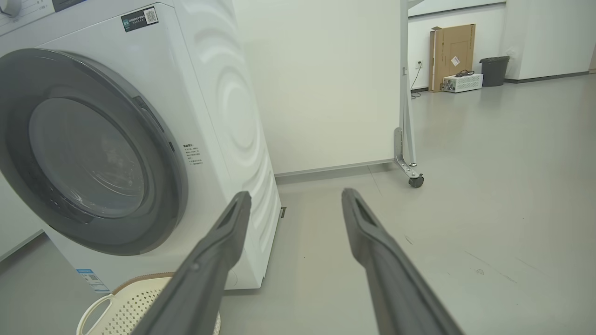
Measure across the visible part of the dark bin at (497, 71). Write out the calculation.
True span ~ 27.1 cm
Edges: (481, 73), (506, 70)
Span in pixels = sqrt((506 - 481)**2 + (73 - 70)**2) = 25 px
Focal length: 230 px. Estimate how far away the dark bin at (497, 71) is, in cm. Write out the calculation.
Depth = focal length * true span / span in pixels = 230 * 27.1 / 25 = 249.3 cm
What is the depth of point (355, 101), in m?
0.995
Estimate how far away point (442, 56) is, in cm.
230.3
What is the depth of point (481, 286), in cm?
53.2
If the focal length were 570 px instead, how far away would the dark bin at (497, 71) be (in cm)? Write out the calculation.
Depth = focal length * true span / span in pixels = 570 * 27.1 / 25 = 617.9 cm
